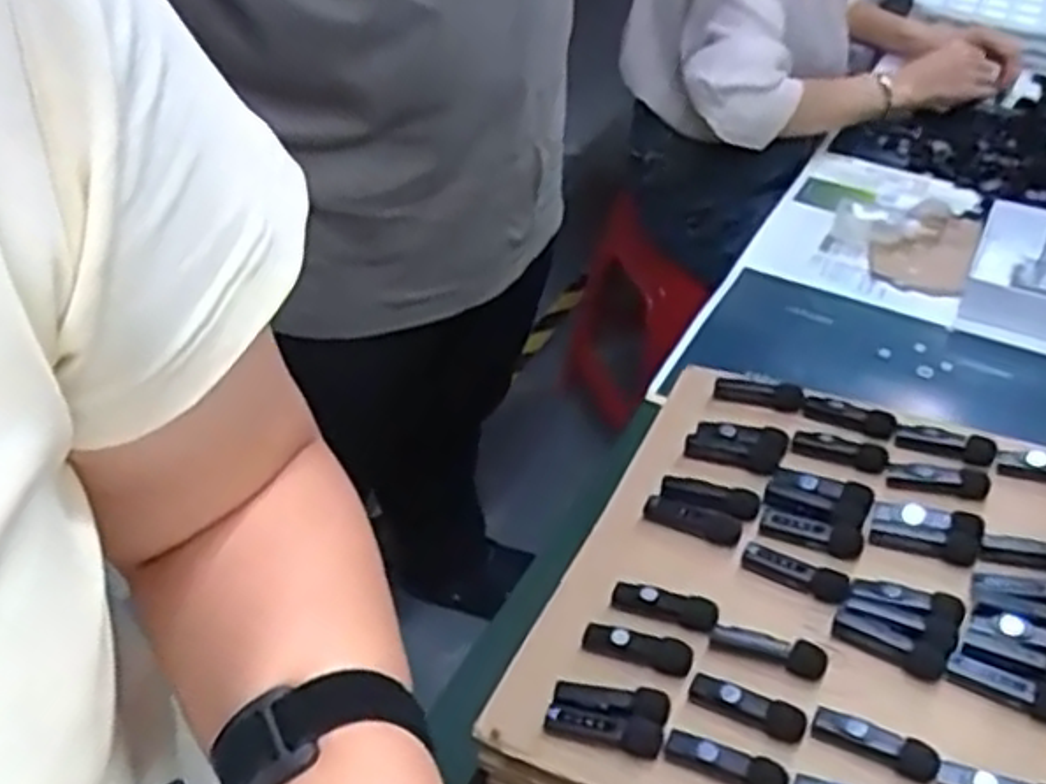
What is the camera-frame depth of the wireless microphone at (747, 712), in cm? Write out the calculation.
Edges: (691, 683), (805, 731)
Physical size across the line of sight ≈ 6.8 cm
Apparent size = sqrt((805 - 691)^2 + (731 - 683)^2) = 124 px
Focal length ≈ 1020 px
Distance = focal length * physical size / apparent size = 1020 * 6.8 / 124 = 55.9 cm
